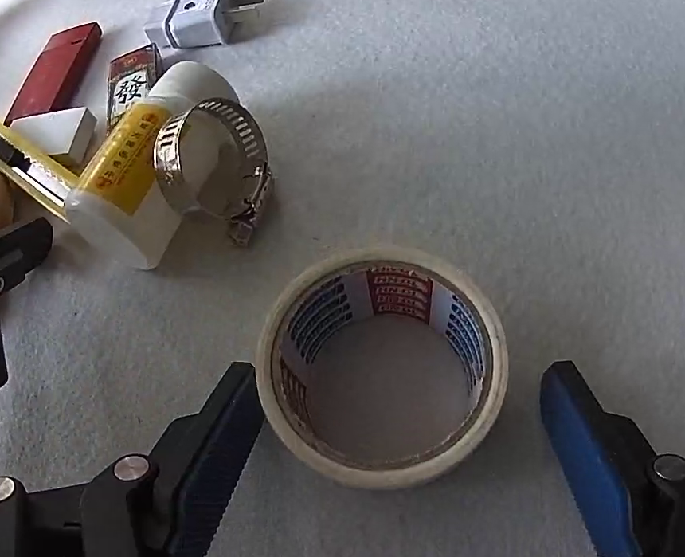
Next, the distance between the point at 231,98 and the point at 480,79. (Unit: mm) About 92 mm
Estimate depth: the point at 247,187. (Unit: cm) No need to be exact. About 14 cm
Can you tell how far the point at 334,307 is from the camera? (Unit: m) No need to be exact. About 0.12 m
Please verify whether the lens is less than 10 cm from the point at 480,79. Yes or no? No
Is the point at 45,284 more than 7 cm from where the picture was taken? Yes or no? Yes
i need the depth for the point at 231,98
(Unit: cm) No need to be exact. About 15 cm
